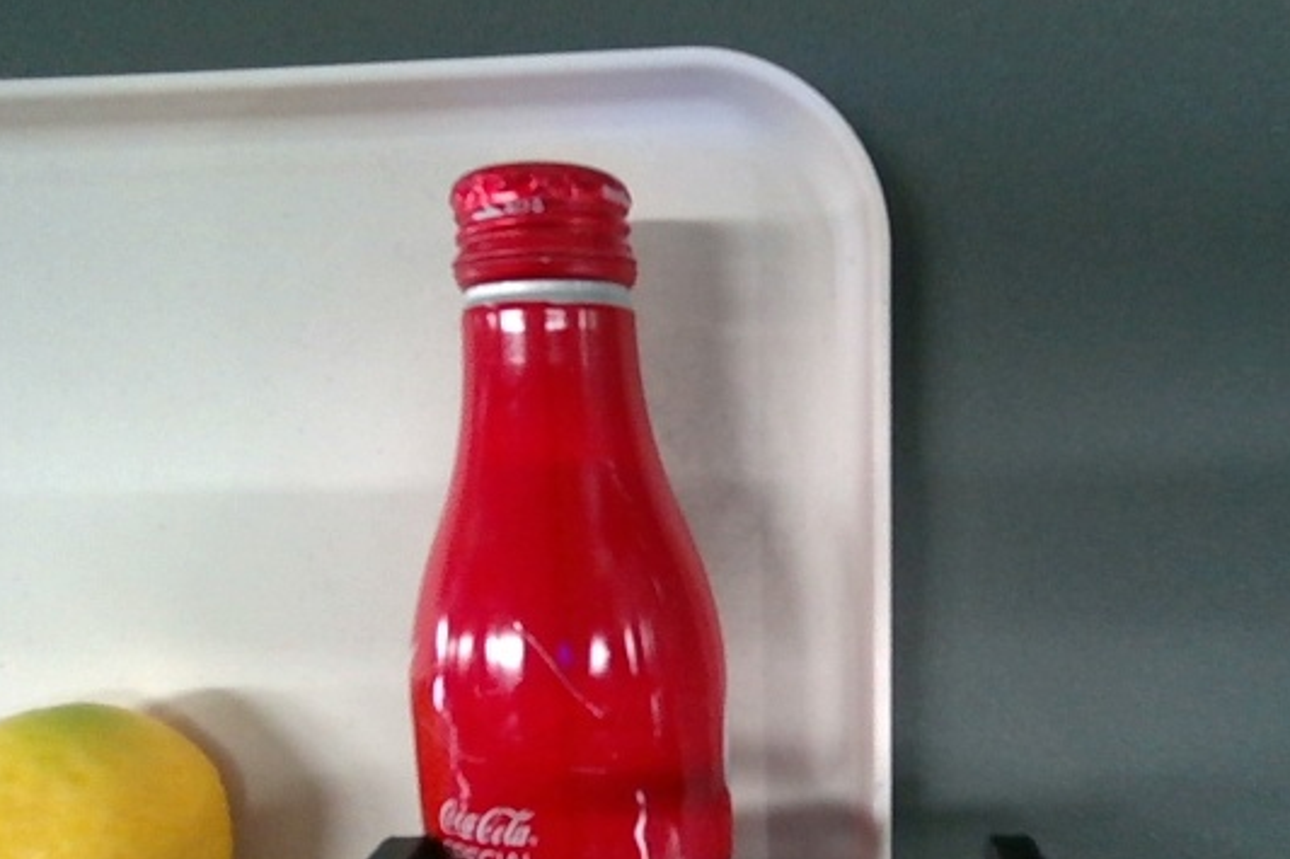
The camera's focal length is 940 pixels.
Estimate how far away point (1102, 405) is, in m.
0.178
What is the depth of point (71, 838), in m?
0.156
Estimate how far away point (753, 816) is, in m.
0.189
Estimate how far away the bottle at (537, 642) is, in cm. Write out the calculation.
Physical size ≈ 4.6 cm
Opposite edges: (414, 649), (721, 632)
Size in the image = √((721 − 414)² + (649 − 632)²) = 307 px
Distance = focal length × physical size ÷ size in the image = 940 × 4.6 ÷ 307 = 14.1 cm
